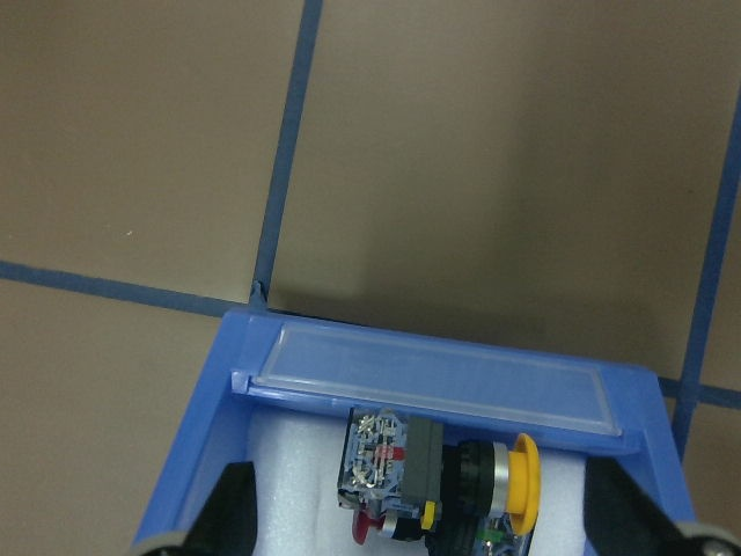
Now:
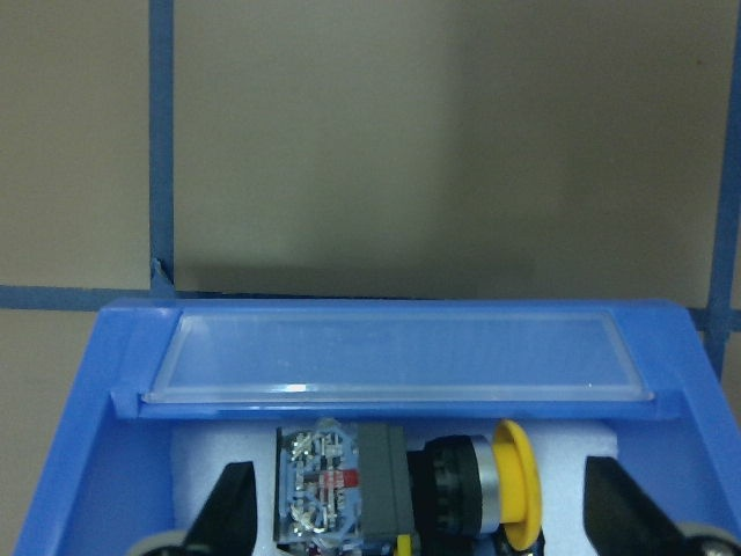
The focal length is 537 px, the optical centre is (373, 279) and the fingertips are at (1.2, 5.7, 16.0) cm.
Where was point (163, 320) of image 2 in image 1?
[270, 326]
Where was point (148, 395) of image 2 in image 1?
[256, 378]
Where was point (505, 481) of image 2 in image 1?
[513, 479]
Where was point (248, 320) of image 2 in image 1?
[331, 336]
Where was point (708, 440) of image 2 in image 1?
[656, 471]
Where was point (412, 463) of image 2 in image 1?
[445, 452]
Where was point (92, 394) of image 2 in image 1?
[217, 371]
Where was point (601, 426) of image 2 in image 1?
[582, 456]
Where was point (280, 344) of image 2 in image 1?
[354, 356]
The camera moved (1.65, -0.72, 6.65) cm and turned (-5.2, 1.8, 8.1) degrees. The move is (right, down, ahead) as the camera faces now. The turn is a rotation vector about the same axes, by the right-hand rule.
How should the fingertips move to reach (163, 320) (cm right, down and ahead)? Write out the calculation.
Same point in image 1: (270, 326)
Lens distortion: small
Corrected for the turn = (270, 326) rotated by (5.2, -1.8, -8.1) degrees = (257, 293)
Shift in x = 257 - 163 = 94 px
Pixels from centre = 257 - 373 = -116 px
Depth = (focal length * move right - pixels from centre * move ahead) / shift = (537 * 1.65 - (-116) * 6.65) / 94 = (886.05 - (-771.4)) / 94 = 1657.45 / 94 = 17.6 cm
Right of the camera = (x - centre x) * depth / focal length = (163 - 373) * 17.6 / 537 = -6.9 cm
Down from the camera = (y - centre y) * depth / focal length = (320 - 279) * 17.6 / 537 = 1.3 cm
Offset = (right, down, depth) - fingertips = (-6.9, 1.3, 17.6) - (1.2, 5.7, 16.0) = (-8.1, -4.4, 1.6) cm
Would closing now pinch that exact spot? no
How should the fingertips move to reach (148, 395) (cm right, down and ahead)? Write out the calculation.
Same point in image 1: (256, 378)
Lens distortion: small
Corrected for the turn = (256, 378) rotated by (5.2, -1.8, -8.1) degrees = (252, 345)
Shift in x = 252 - 148 = 104 px
Pixels from centre = 252 - 373 = -121 px
Depth = (focal length * move right - pixels from centre * move ahead) / shift = (537 * 1.65 - (-121) * 6.65) / 104 = (886.05 - (-804.65)) / 104 = 1690.7 / 104 = 16.3 cm
Right of the camera = (x - centre x) * depth / focal length = (148 - 373) * 16.3 / 537 = -6.8 cm
Down from the camera = (y - centre y) * depth / focal length = (395 - 279) * 16.3 / 537 = 3.5 cm
Offset = (right, down, depth) - fingertips = (-6.8, 3.5, 16.3) - (1.2, 5.7, 16.0) = (-8.0, -2.2, 0.3) cm
Would closing now pinch that exact spot? no
